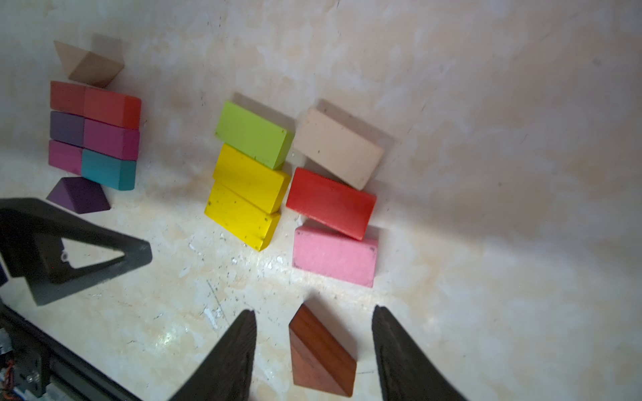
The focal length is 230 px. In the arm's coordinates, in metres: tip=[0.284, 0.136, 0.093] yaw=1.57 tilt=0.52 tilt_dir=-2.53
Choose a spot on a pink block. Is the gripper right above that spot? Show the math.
Pink block: at (326, 254)
Going straight down, the gripper lands at: (345, 265)
Gap right in the picture ≈ -0.014 m
Gap up in the picture ≈ 0.006 m
Picture right, in the arm's axes = (cos(yaw), sin(yaw)) = (cos(1.57), sin(1.57)) = (0.001, 1.000)
Picture up, in the arm's axes = (-sin(yaw), cos(yaw)) = (-1.000, 0.001)
Move = gap right × picture right + gap up × picture up = -0.014 × (0.001, 1.000) + 0.006 × (-1.000, 0.001) = (-0.006, -0.014) m
Target = tip + move = (0.284, 0.136) + (-0.006, -0.014) = (0.278, 0.122) m
Distance to move = √((-0.006)² + (-0.014)²) = 0.015 m
Lined up (within 0.02 m)? 0.015 < 0.02, so yes
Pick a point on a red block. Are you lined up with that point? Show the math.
Red block: at (333, 204)
Going straight down, the gripper lands at: (345, 265)
Gap right in the picture ≈ -0.009 m
Gap up in the picture ≈ 0.041 m
Picture right, in the arm's axes = (cos(yaw), sin(yaw)) = (cos(1.57), sin(1.57)) = (0.001, 1.000)
Picture up, in the arm's axes = (-sin(yaw), cos(yaw)) = (-1.000, 0.001)
Move = gap right × picture right + gap up × picture up = -0.009 × (0.001, 1.000) + 0.041 × (-1.000, 0.001) = (-0.041, -0.009) m
Target = tip + move = (0.284, 0.136) + (-0.041, -0.009) = (0.243, 0.127) m
Distance to move = √((-0.041)² + (-0.009)²) = 0.042 m
Lined up (within 0.02 m)? 0.042 ≥ 0.02, so no
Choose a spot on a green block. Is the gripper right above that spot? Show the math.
Green block: at (246, 131)
Going straight down, the gripper lands at: (345, 265)
Gap right in the picture ≈ -0.078 m
Gap up in the picture ≈ 0.092 m
Picture right, in the arm's axes = (cos(yaw), sin(yaw)) = (cos(1.57), sin(1.57)) = (0.001, 1.000)
Picture up, in the arm's axes = (-sin(yaw), cos(yaw)) = (-1.000, 0.001)
Move = gap right × picture right + gap up × picture up = -0.078 × (0.001, 1.000) + 0.092 × (-1.000, 0.001) = (-0.092, -0.078) m
Target = tip + move = (0.284, 0.136) + (-0.092, -0.078) = (0.192, 0.058) m
Distance to move = √((-0.092)² + (-0.078)²) = 0.121 m
Lined up (within 0.02 m)? 0.121 ≥ 0.02, so no
